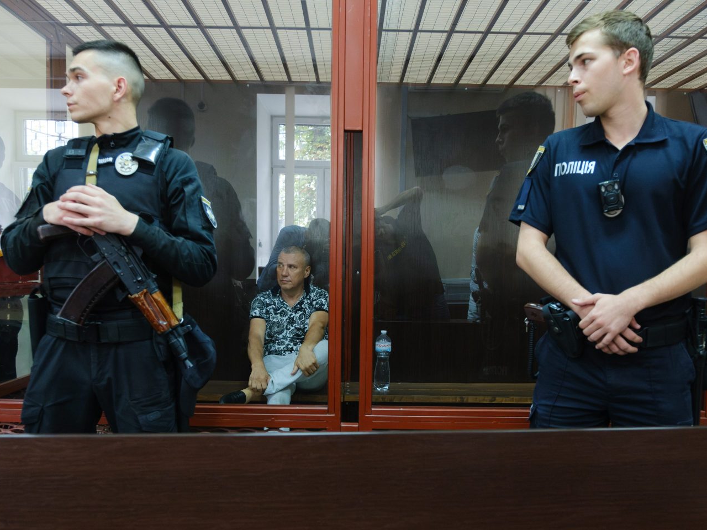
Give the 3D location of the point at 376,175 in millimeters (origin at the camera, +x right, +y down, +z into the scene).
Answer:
(107, -405, 2345)

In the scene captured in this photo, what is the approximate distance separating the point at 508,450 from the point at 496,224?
1967 millimetres

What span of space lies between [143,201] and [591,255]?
1287 mm

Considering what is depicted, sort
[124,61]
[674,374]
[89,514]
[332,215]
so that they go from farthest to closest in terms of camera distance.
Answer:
[332,215] → [124,61] → [674,374] → [89,514]

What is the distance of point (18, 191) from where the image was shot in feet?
7.70

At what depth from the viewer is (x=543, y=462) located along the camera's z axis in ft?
2.00

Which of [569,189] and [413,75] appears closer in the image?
[569,189]

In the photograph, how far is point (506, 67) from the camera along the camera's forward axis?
240 centimetres

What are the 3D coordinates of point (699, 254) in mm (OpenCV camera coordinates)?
(858, -25, 1279)

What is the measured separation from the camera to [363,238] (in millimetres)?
2246

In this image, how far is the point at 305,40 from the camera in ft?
7.48

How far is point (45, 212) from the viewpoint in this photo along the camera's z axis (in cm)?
144

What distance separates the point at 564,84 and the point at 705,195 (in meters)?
1.28

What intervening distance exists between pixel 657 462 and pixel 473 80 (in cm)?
211

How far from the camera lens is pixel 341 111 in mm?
2209

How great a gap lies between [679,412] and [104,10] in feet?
8.73

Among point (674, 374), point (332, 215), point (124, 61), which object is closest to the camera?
point (674, 374)

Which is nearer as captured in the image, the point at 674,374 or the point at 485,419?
the point at 674,374

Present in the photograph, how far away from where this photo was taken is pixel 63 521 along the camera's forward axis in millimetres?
560

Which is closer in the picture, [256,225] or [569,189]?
[569,189]

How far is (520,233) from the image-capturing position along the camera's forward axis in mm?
1469

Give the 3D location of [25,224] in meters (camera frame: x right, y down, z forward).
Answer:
(-0.95, -0.12, 1.50)

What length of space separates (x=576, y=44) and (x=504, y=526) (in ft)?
4.37
